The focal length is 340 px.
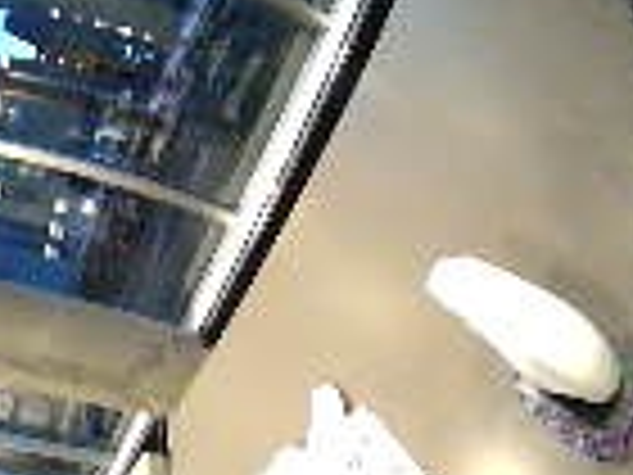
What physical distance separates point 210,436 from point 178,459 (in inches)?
7.90

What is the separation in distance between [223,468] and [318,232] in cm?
55.4

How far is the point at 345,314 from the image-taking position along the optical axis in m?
0.594

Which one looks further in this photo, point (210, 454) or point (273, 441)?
point (210, 454)

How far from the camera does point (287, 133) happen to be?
1924 mm

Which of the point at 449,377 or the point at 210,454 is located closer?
the point at 449,377

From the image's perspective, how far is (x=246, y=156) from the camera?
2291 mm

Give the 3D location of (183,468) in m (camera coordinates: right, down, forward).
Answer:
(-0.324, 0.630, 0.753)

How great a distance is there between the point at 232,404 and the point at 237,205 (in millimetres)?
1641

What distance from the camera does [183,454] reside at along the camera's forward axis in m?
0.791

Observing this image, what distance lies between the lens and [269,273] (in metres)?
0.830

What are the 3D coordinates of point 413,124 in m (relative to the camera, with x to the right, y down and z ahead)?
(0.177, -0.198, 0.638)

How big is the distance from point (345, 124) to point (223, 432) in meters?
0.749

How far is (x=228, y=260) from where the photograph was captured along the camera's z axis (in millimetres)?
2025

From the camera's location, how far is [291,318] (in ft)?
2.290

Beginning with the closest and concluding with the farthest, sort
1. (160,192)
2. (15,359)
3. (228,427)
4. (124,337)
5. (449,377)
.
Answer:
(449,377), (228,427), (15,359), (124,337), (160,192)

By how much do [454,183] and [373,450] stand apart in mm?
382

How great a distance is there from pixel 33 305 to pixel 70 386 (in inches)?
19.57

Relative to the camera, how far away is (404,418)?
42.7 centimetres

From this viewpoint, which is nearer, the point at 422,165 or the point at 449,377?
the point at 449,377

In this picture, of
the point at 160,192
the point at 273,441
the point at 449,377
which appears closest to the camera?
the point at 449,377

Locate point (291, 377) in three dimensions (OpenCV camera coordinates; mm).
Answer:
(-35, 257, 622)

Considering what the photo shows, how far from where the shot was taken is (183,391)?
1696 millimetres
